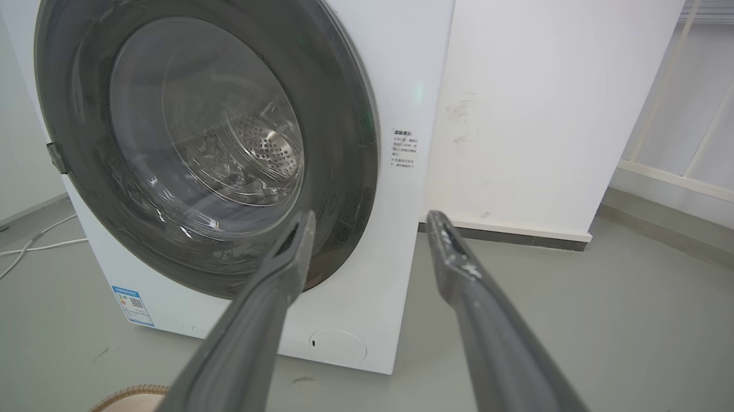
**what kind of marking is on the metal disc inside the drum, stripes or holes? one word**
holes

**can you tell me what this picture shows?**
a white front-loading washing machine with a dark round door stands on a grey floor, with two grey gripper fingers reaching in from the bottom of the view.

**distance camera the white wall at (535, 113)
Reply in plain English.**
Estimated at 32.8 inches.

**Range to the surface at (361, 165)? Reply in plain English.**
It's roughly 12.5 inches from the lens.

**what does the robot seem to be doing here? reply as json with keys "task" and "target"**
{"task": "approaching an appliance with an open, empty gripper", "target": "front-loading washing machine"}

